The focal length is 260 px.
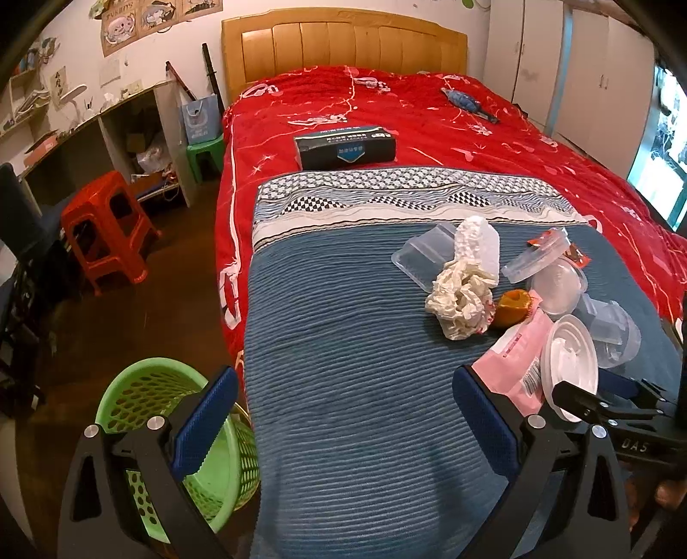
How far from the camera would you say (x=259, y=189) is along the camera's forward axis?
1.312 ft

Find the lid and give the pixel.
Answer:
(569, 366)

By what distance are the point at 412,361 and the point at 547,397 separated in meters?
0.123

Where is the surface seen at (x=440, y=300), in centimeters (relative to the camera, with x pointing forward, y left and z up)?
(19.1, -7.4, -0.6)

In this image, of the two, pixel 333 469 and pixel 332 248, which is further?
pixel 332 248

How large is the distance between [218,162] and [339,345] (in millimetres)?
1646

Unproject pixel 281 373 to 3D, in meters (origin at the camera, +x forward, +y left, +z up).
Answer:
(0.205, 0.050, -0.067)

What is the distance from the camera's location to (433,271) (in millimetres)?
241

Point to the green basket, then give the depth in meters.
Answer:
(146,396), 0.333 meters

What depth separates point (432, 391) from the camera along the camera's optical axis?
176 millimetres

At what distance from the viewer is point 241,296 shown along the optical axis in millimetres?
283

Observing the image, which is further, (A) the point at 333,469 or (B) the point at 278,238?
(B) the point at 278,238

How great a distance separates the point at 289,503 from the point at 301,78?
1540mm

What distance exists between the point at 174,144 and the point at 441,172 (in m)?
1.407

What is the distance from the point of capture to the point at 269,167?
467mm

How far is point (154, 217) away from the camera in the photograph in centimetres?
123.1

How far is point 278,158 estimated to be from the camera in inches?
19.22

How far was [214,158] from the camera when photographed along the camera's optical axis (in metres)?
1.350

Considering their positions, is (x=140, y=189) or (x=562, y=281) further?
(x=140, y=189)
